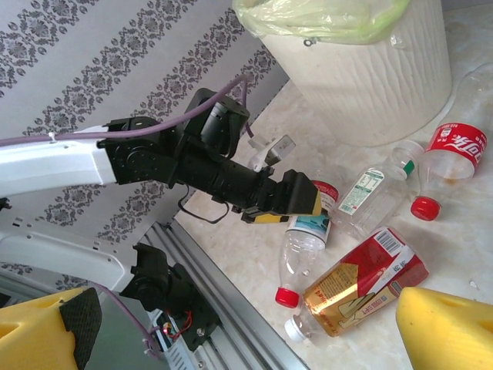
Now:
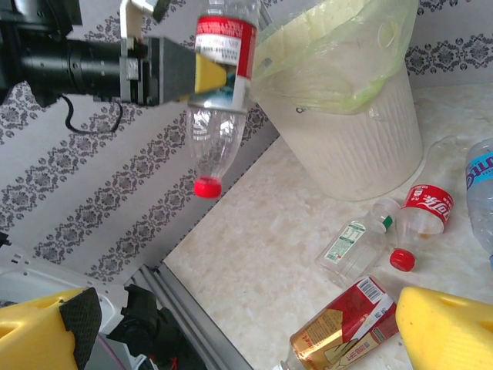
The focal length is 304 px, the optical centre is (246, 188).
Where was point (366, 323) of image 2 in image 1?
[383, 277]
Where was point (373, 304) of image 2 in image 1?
[392, 256]
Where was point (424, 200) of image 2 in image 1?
[453, 140]
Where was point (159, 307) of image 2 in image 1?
[172, 264]
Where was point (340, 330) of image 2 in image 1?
[355, 284]
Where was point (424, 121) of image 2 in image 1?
[454, 50]
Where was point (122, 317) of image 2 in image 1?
[132, 275]
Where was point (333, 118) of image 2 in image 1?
[347, 50]
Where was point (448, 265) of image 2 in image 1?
[477, 212]
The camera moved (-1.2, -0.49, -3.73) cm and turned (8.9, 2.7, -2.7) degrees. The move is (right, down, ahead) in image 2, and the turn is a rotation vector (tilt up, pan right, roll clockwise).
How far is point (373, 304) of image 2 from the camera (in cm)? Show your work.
Same point in image 1: (392, 256)
Lens distortion: small
With the camera's turn undone = (392, 256) rotated by (-8.9, -2.7, 2.7) degrees = (377, 313)
Disparity in y = 313 - 304 = 9 px, too small to triangulate
Depth by eye ≈ 36.2 cm
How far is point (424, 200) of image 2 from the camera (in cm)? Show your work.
Same point in image 1: (453, 140)
Lens distortion: small
With the camera's turn undone = (453, 140) rotated by (-8.9, -2.7, 2.7) degrees = (432, 197)
Disparity in x = 432 - 424 = 8 px, too small to triangulate
Depth by eye ≈ 42.9 cm
